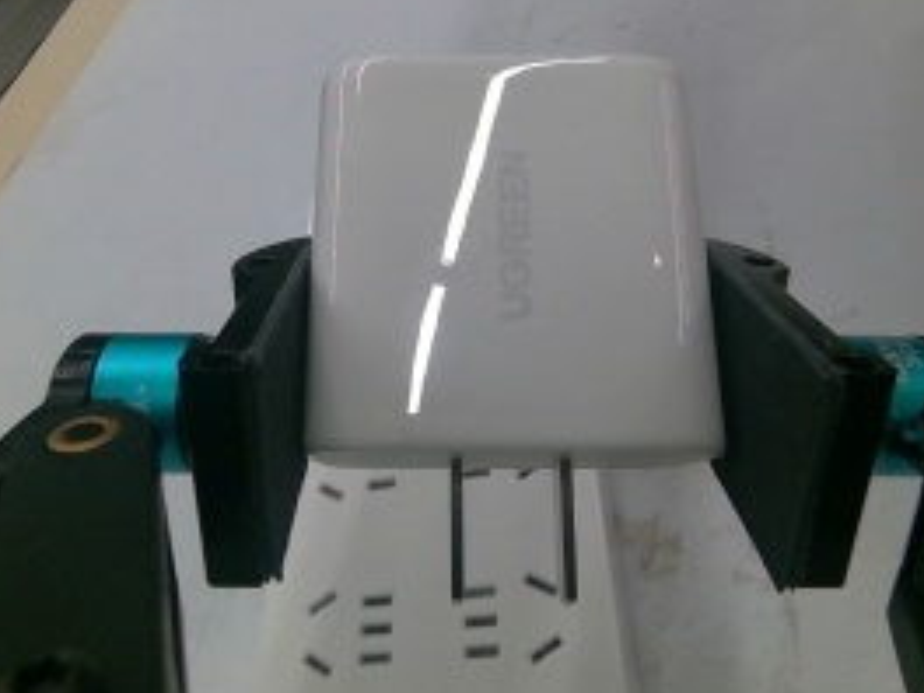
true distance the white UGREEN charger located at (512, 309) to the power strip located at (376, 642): 11.6 cm.
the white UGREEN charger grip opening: 5.0 cm.
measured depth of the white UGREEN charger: 9.4 cm.
